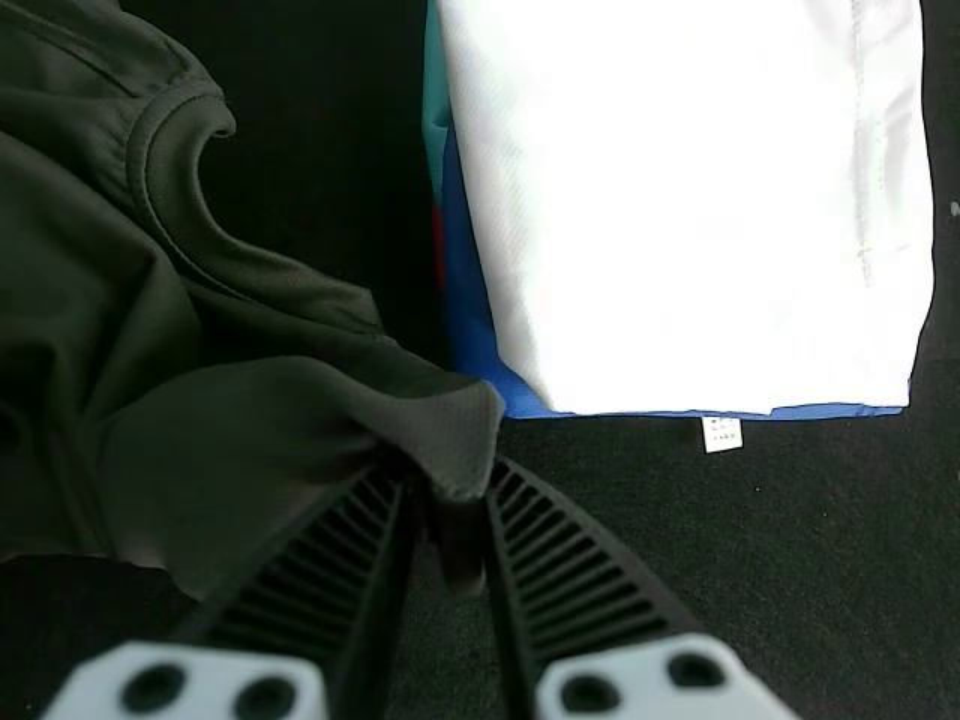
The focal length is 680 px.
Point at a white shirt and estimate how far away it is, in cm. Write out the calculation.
Position in the image: (674, 195)
Edge pixels: (443, 210), (933, 210)
Size in pixels = 933 - 443 = 490 px
Real size: about 15.8 cm
Depth = focal length * real size / size in pixels = 680 * 15.8 / 490 = 21.9 cm
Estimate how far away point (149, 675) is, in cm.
7.4
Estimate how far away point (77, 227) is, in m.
0.202
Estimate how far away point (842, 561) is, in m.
0.271
